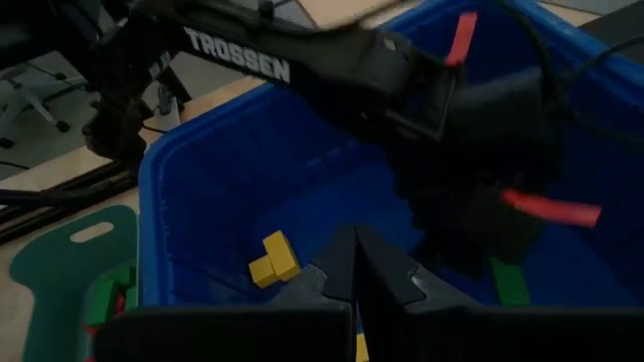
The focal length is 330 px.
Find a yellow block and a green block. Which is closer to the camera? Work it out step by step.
Yellow block: pixel (263, 273), depth ≈ 43.2 cm
Green block: pixel (508, 275), depth ≈ 37.5 cm
Depths: 37.5 < 43.2
Closer: green block
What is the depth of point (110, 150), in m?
0.535
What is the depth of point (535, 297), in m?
0.367
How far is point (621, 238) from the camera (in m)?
0.324
